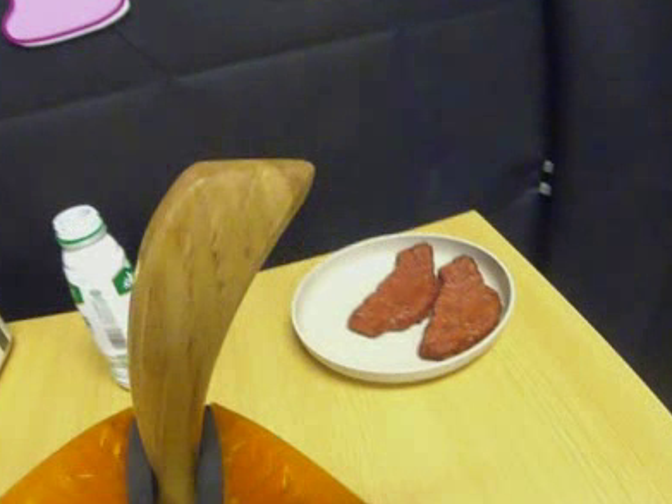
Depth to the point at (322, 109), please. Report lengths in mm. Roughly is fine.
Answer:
675
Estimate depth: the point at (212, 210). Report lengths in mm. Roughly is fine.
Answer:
95
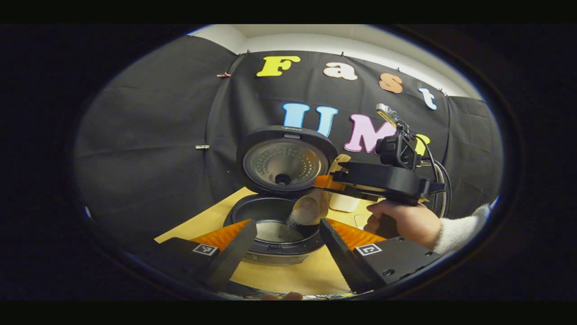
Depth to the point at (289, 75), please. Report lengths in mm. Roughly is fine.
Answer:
760
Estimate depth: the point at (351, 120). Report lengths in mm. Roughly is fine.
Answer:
781
